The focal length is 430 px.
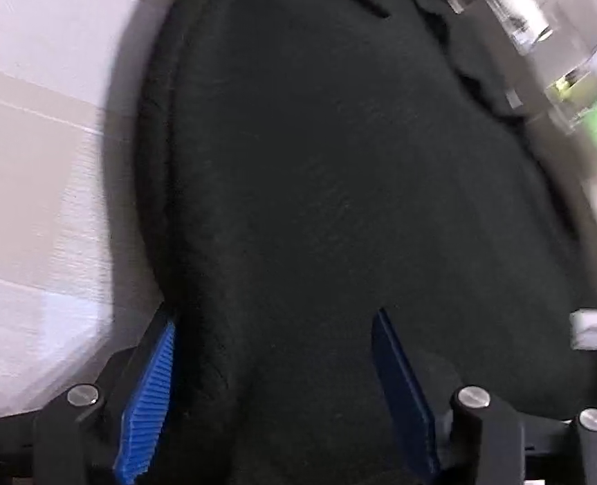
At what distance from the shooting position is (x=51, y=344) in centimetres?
10.7

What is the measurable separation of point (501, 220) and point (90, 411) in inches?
13.76

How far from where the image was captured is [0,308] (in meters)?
0.101

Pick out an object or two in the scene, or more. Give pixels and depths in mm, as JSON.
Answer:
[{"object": "black knit garment", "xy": [334, 157], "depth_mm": 221}]

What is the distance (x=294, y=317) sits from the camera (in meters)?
0.162

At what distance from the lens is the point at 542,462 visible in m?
0.068

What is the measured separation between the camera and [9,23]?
0.432 ft

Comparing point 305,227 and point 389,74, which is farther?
point 389,74

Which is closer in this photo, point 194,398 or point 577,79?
point 194,398

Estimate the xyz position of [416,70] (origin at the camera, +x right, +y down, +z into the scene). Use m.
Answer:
(0.111, -0.158, 0.365)

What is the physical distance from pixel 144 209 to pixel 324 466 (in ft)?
0.362

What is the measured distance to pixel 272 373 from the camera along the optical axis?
14.6cm

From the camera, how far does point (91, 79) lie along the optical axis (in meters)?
0.151

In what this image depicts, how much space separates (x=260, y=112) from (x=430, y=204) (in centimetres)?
12.8

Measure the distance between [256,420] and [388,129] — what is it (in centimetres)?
20.7

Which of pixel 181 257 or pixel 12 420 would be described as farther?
pixel 181 257

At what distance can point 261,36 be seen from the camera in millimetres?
230

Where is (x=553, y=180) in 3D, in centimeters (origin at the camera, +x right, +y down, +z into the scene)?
(39.3, -8.7, 56.9)
